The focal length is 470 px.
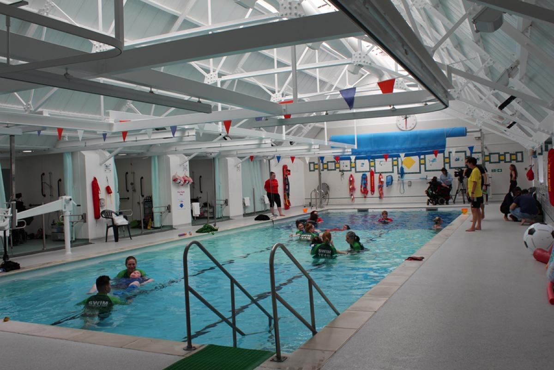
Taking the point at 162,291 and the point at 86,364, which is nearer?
the point at 86,364

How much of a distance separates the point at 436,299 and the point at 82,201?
35.5 ft

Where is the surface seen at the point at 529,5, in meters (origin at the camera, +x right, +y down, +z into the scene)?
(1.18, -0.84, 2.22)

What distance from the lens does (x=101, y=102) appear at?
9156mm

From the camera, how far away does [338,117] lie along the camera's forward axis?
787 cm

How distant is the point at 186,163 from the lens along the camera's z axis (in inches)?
645

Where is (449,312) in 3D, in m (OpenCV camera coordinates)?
(1.59, 1.17, 4.37)

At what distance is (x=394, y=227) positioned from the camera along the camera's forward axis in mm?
14695

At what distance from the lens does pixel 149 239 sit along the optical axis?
12.5 m

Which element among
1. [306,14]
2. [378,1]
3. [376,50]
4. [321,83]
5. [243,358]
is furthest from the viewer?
[321,83]

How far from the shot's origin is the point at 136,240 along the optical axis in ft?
40.8

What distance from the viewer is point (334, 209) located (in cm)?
2092

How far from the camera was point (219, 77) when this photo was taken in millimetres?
10836

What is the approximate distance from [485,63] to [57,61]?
262 inches

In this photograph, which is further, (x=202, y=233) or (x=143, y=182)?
(x=143, y=182)

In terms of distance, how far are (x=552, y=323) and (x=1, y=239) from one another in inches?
446

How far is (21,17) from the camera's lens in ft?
8.05

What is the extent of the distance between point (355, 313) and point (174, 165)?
1220cm

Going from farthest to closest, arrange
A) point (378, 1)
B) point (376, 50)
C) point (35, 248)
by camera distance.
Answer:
point (376, 50), point (35, 248), point (378, 1)

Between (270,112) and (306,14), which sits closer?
(270,112)

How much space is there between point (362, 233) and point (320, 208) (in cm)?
763

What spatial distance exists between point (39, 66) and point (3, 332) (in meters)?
2.98

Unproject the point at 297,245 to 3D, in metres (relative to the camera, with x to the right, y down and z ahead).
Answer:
(0.49, 1.48, 11.59)
